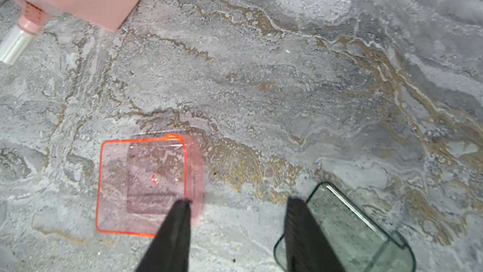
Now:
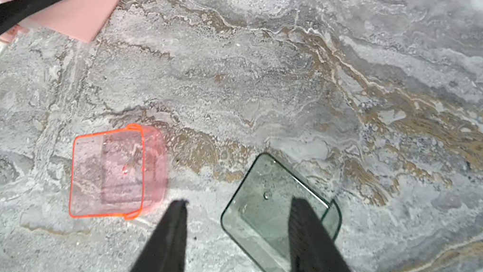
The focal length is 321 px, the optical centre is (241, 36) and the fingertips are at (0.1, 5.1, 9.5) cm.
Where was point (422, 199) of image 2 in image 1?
out of view
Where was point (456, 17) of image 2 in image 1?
out of view
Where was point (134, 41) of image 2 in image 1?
[166, 34]
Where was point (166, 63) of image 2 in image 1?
[203, 63]
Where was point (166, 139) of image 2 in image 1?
[202, 148]
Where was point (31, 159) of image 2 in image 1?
[45, 156]
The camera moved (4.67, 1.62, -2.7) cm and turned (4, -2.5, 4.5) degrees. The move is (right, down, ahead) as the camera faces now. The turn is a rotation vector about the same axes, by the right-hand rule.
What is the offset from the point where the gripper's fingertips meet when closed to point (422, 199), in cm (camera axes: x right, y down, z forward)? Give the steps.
Same point in image 1: out of view, so can't triangulate
Estimated depth ≈ 19.0 cm
Right of the camera ≈ 10.8 cm
Down from the camera ≈ 9.0 cm
From the fingertips = (right, down, depth) - fingertips = (10.8, 9.0, 19.0) - (0.1, 5.1, 9.5) = (10.7, 3.9, 9.5) cm
Would the fingertips close on that exact spot? no
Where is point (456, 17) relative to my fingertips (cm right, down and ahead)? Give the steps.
Same point in image 1: out of view, so can't triangulate
Estimated depth ≈ 21.3 cm
Right of the camera ≈ 14.3 cm
Down from the camera ≈ -1.1 cm
From the fingertips = (right, down, depth) - fingertips = (14.3, -1.1, 21.3) - (0.1, 5.1, 9.5) = (14.2, -6.2, 11.8) cm
Would the fingertips close on that exact spot? no
